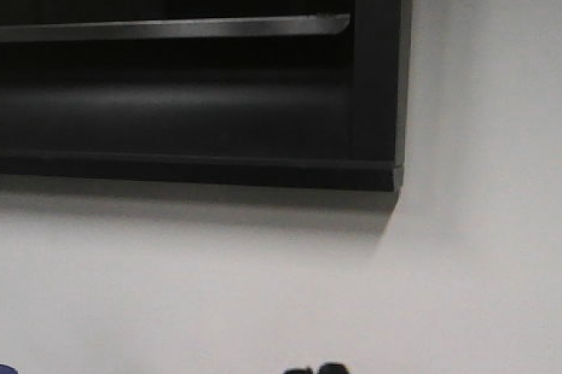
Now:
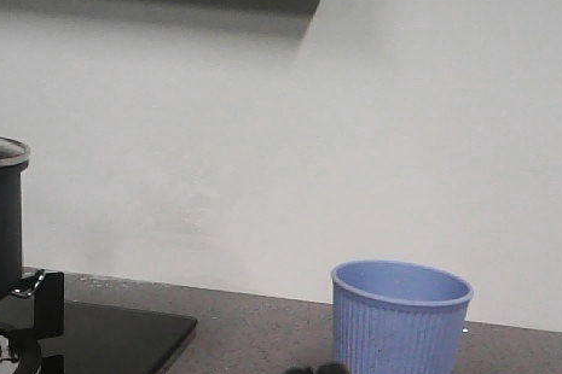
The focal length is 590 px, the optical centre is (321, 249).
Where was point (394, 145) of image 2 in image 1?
[484, 337]
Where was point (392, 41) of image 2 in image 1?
[475, 234]
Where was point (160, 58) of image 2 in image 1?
[243, 254]
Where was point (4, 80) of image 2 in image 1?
[103, 277]
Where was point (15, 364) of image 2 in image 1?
out of view
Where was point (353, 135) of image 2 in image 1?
[439, 327]
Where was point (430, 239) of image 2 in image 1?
out of view
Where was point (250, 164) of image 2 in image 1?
[334, 355]
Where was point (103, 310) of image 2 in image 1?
out of view
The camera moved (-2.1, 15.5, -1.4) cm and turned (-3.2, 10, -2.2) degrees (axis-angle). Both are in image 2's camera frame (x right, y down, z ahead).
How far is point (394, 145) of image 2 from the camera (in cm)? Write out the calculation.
In image 1: (484, 337)
Lens distortion: small
Without the rotation = (484, 337) rotated by (3.2, -10, 2.2) degrees = (374, 305)
Parallax in y = 305 - 145 = 160 px
Pixels from centre = 305 - 249 = 56 px
Depth = (focal length * move down - pixels from centre * move ahead) / parallax = (590 * 15.5 - 56 * (-1.4)) / 160 = (9145 - (-78.4)) / 160 = 9223.4 / 160 = 57.6 cm
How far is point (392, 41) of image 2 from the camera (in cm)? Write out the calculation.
In image 1: (475, 234)
Lens distortion: small
Without the rotation = (475, 234) rotated by (3.2, -10, 2.2) degrees = (370, 206)
Parallax in y = 206 - 41 = 165 px
Pixels from centre = 206 - 249 = -43 px
Depth = (focal length * move down - pixels from centre * move ahead) / parallax = (590 * 15.5 - (-43) * (-1.4)) / 165 = (9145 - 60.2) / 165 = 9084.8 / 165 = 55.1 cm
